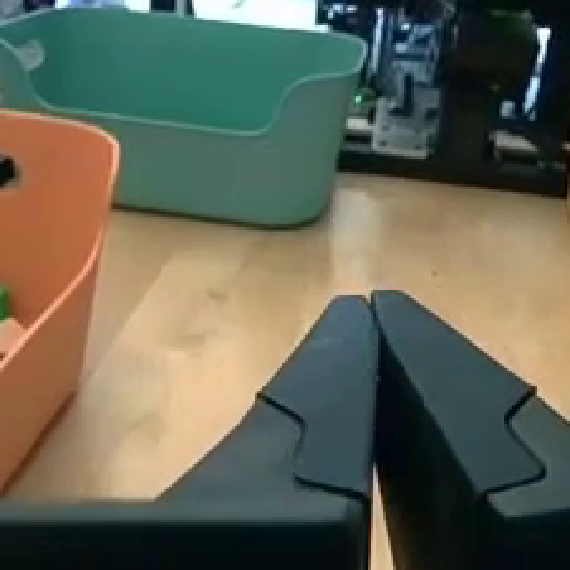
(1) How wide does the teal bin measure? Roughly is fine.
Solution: 0.24 meters
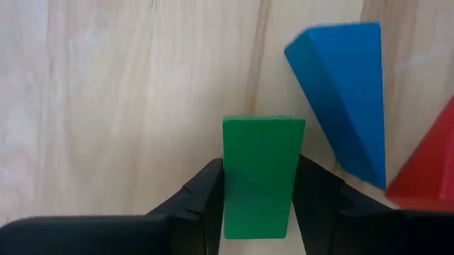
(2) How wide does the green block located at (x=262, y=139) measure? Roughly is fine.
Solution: 0.03 meters
